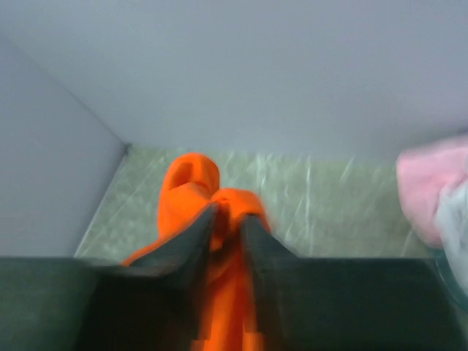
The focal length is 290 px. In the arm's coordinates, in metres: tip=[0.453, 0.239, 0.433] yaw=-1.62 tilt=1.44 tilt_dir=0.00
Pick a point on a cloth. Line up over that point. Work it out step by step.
Cloth: pixel (431, 170)
Spot straight below the gripper: (326, 307)
Error right in the image: about 0.193 m
Error up in the image: about 0.171 m
Image right, in the arm's axes = (cos(yaw), sin(yaw)) = (cos(-1.62), sin(-1.62)) = (-0.049, -0.999)
Image up, in the arm's axes = (-sin(yaw), cos(yaw)) = (0.999, -0.049)
Move = error right * image right + error up * image up = 0.193 * (-0.049, -0.999) + 0.171 * (0.999, -0.049) = (0.161, -0.201) m
Target = tip + move = (0.453, 0.239) + (0.161, -0.201) = (0.614, 0.038) m
Length of the move = sqrt(0.161^2 + (-0.201)^2) = 0.258 m
Lined up already (within 0.02 m)? 0.258 >= 0.02, so no
